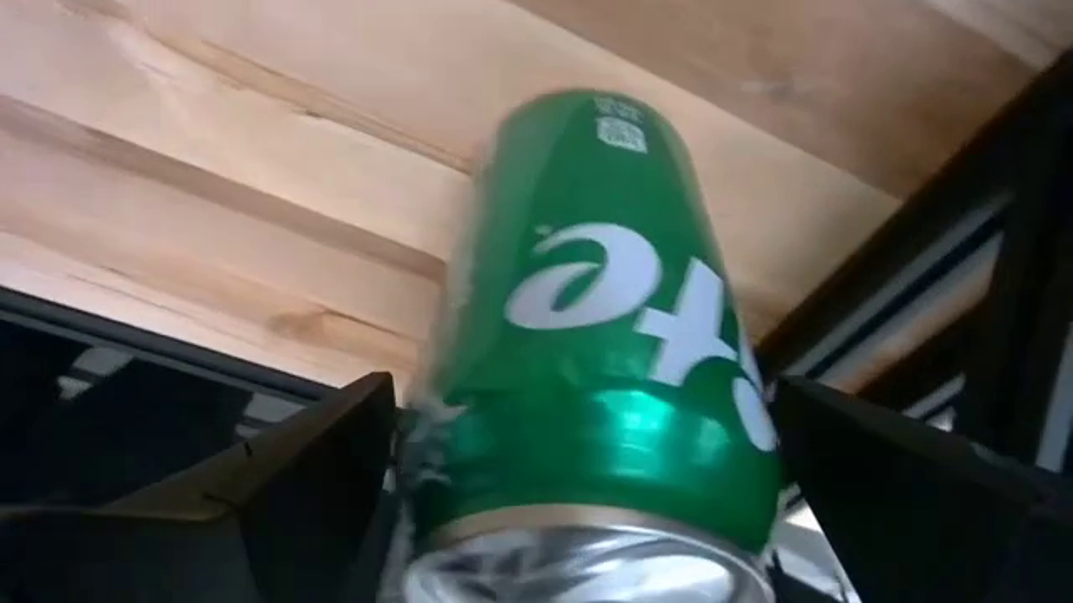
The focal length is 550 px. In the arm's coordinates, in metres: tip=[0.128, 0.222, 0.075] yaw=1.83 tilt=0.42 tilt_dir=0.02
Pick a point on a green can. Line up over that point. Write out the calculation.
Green can: pixel (612, 337)
Where the gripper would land: (610, 174)
Offset right in the picture ≈ 0.000 m
Offset up in the picture ≈ 0.028 m, ignoring height (the point only appears below the landing spot because of the viewpoint)
Picture right, in the arm's axes = (cos(yaw), sin(yaw)) = (cos(1.83), sin(1.83)) = (-0.256, 0.967)
Picture up, in the arm's axes = (-sin(yaw), cos(yaw)) = (-0.967, -0.256)
Move = offset right × picture right + offset up × picture up = 0.000 × (-0.256, 0.967) + 0.028 × (-0.967, -0.256) = (-0.027, -0.007) m
New position = tip + move = (0.128, 0.222) + (-0.027, -0.007) = (0.101, 0.215) m
Distance to move = √((-0.027)² + (-0.007)²) = 0.028 m
Lined up already (within 0.02 m)? 0.028 ≥ 0.02, so no
